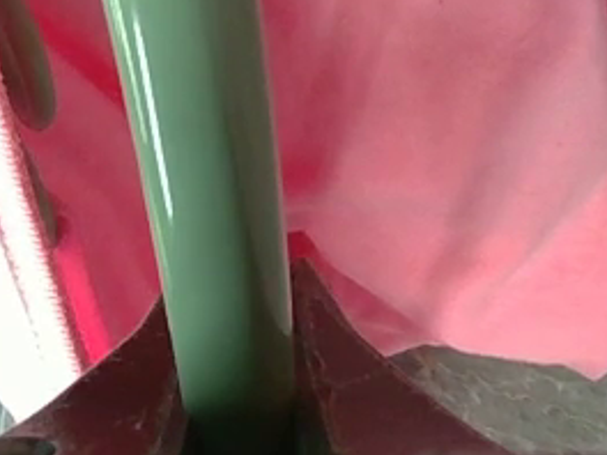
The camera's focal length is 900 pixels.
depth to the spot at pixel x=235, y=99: 7.5 centimetres
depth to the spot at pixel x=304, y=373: 9.9 centimetres
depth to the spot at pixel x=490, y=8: 23.1 centimetres
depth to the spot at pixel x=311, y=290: 12.9 centimetres
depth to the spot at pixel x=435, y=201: 25.3 centimetres
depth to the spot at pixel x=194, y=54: 7.2 centimetres
